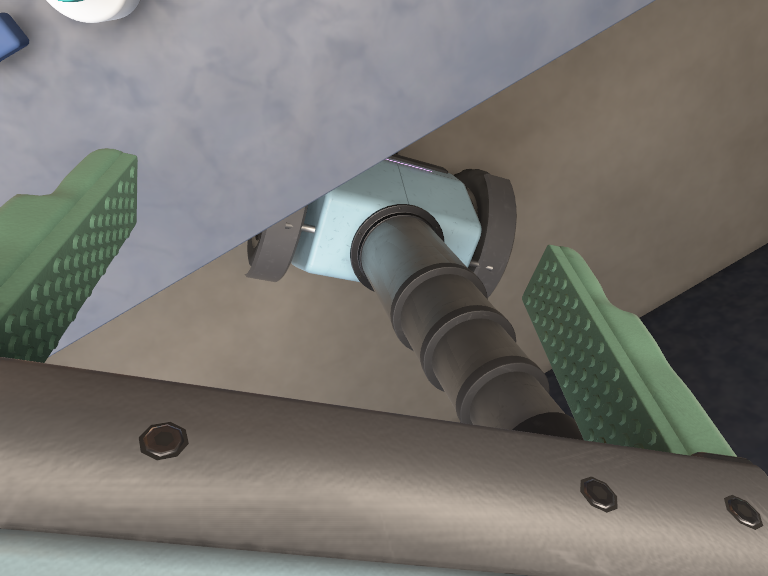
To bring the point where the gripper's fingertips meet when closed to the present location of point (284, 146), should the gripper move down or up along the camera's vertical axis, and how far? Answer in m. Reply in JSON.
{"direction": "up", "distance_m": 0.112}

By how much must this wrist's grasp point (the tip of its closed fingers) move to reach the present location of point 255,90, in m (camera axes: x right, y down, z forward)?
(-0.100, -0.153, 0.316)

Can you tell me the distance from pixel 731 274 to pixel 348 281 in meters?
1.307

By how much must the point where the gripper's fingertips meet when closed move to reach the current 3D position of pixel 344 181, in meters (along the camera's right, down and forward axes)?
(-0.028, -0.086, 0.372)

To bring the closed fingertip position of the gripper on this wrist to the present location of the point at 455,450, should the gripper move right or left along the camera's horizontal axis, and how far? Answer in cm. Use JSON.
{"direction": "right", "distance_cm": 1.8}

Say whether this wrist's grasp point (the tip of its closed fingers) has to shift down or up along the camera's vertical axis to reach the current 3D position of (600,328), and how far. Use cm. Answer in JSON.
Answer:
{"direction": "down", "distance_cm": 2.4}

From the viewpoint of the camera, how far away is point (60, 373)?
0.060 metres

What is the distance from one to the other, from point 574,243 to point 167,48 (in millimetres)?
1453

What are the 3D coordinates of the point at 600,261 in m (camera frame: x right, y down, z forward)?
(0.683, -0.084, 1.736)

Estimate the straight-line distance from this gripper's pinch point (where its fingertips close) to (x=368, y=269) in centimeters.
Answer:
87.6

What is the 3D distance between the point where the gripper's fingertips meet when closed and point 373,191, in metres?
0.951

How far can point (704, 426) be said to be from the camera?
104 mm

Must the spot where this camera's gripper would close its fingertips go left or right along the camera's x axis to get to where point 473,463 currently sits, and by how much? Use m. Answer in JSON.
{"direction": "right", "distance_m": 0.020}

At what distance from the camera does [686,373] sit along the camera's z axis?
1.647 metres

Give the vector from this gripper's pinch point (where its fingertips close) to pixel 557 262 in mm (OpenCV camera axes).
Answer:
(57, 8, -2)

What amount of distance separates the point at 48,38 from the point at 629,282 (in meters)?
1.757

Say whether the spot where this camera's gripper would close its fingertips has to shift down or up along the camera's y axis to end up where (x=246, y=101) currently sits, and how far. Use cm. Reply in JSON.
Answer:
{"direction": "up", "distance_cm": 14.4}

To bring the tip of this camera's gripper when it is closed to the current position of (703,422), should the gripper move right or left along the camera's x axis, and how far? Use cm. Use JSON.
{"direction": "right", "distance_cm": 7.0}

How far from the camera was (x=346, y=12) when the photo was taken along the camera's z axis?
45.8 cm

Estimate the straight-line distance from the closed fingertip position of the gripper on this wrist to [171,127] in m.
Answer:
0.375
